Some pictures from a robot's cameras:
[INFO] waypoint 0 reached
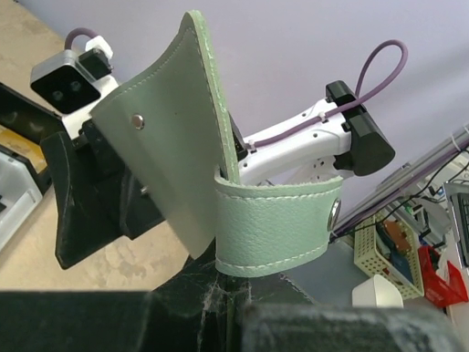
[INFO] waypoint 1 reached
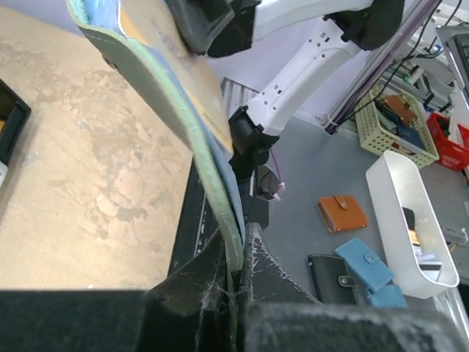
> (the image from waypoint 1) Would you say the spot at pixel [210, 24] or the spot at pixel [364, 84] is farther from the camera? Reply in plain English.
The spot at pixel [364, 84] is the farther one.
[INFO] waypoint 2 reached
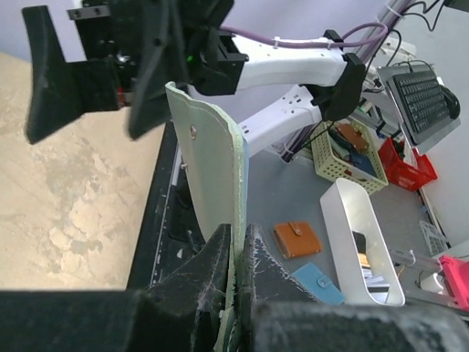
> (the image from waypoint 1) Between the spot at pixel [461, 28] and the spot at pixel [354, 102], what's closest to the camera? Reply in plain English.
It looks like the spot at pixel [461, 28] is nearer.
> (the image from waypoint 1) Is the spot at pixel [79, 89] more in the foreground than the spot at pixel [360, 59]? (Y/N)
Y
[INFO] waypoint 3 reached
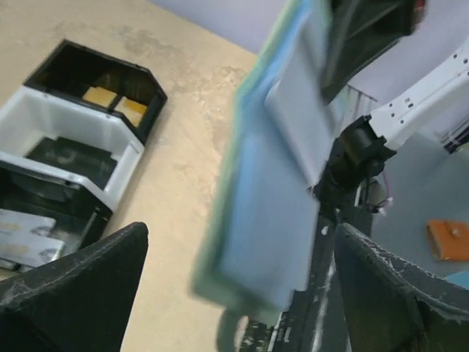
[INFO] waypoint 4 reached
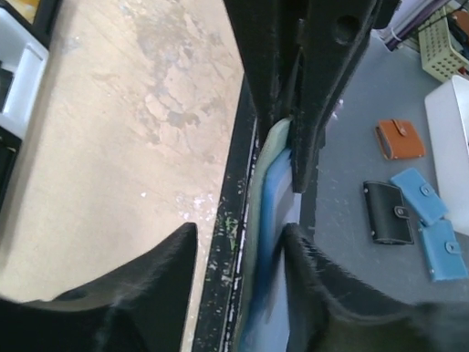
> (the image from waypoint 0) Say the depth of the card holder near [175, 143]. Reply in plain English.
The camera is 135 mm from the card holder near [175, 143].
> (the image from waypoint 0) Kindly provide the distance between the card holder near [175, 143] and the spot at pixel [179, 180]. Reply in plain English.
About 17 mm, straight-line.
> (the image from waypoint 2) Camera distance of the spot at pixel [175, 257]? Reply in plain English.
Looks like 640 mm.
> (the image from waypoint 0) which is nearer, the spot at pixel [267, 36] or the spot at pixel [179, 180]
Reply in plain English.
The spot at pixel [179, 180] is in front.
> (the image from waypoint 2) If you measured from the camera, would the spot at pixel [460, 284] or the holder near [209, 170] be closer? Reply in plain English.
Going with the holder near [209, 170].
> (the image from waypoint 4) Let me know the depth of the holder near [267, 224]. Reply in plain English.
Roughly 117 mm from the viewpoint.
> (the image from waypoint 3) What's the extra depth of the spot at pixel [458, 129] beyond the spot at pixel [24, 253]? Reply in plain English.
344 mm.
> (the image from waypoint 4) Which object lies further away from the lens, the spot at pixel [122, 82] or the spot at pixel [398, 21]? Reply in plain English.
My answer is the spot at pixel [398, 21].
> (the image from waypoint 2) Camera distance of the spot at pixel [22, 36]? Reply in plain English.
I'd say 792 mm.
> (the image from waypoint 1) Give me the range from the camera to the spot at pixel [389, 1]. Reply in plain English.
Its depth is about 423 mm.
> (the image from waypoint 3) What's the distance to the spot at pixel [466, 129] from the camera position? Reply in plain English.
Maybe 791 mm.
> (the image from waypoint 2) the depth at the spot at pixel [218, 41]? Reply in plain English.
411 mm from the camera.
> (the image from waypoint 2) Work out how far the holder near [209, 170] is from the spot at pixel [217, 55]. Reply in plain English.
It comes to 292 mm.
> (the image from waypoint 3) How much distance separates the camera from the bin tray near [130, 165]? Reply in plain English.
I'd estimate 545 mm.
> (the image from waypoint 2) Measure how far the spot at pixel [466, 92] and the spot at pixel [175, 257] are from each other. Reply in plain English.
I'd say 2766 mm.
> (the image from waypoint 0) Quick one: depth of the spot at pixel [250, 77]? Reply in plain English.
Around 822 mm.
